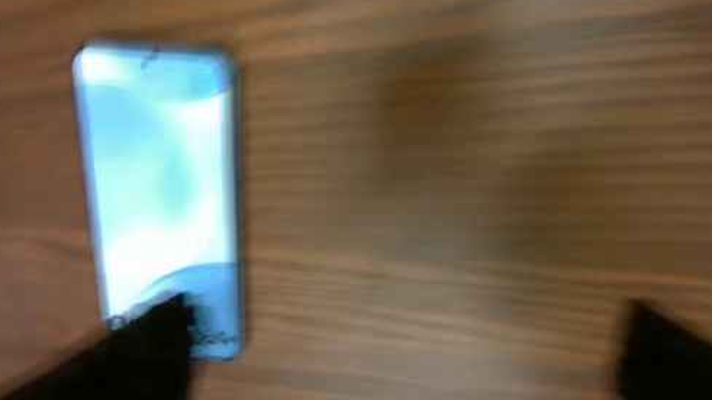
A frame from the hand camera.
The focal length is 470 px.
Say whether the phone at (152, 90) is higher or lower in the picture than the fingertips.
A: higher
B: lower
A: higher
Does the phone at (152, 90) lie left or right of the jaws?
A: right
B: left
B: left
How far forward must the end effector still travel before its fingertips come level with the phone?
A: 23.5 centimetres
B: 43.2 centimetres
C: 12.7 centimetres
C: 12.7 centimetres
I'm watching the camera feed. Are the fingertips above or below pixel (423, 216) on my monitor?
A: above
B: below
B: below
